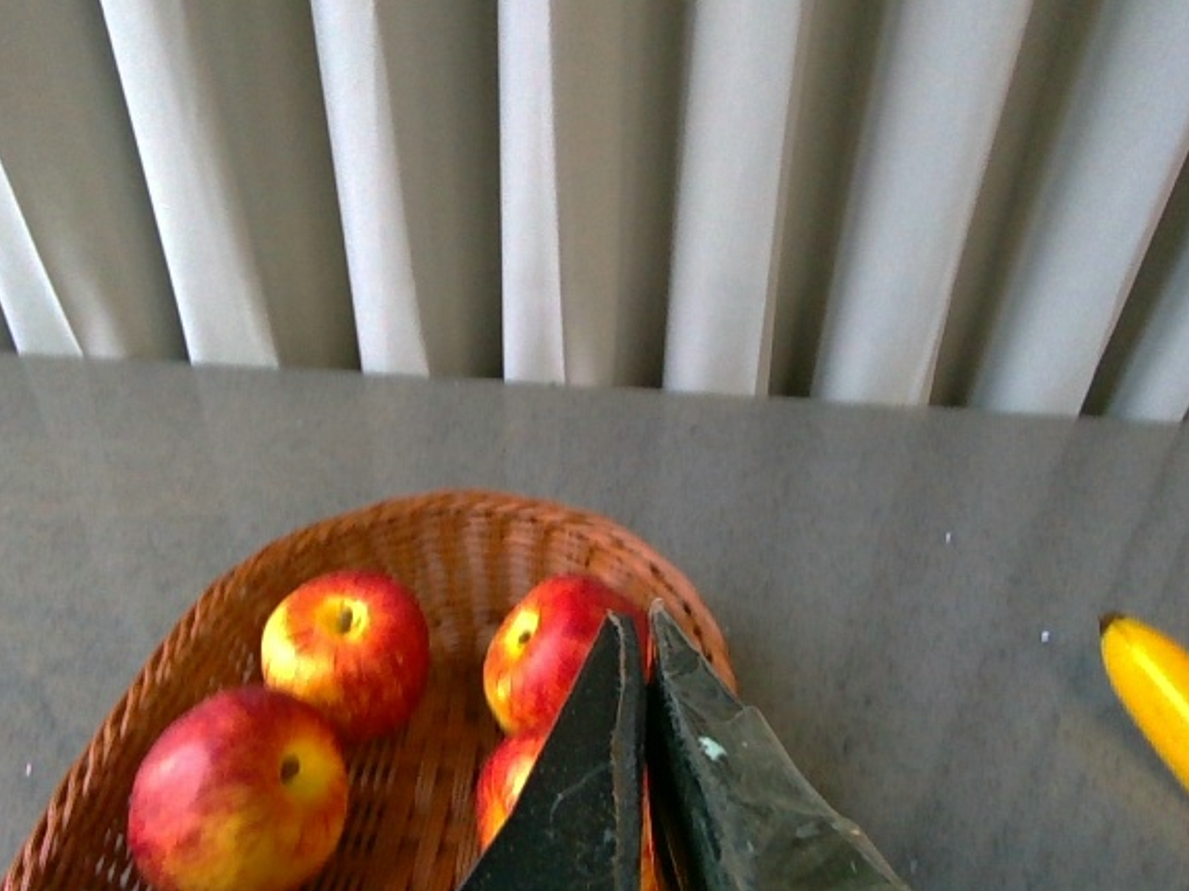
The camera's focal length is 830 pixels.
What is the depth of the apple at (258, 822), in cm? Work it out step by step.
Physical size ≈ 7.1 cm
Endpoints: (165, 729), (312, 876)
Size in pixels = sqrt((312 - 165)^2 + (876 - 729)^2) = 208 px
Depth = focal length * physical size / size in pixels = 830 * 7.1 / 208 = 28.3 cm
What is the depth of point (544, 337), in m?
0.662
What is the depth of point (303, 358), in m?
0.723
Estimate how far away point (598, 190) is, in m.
0.599
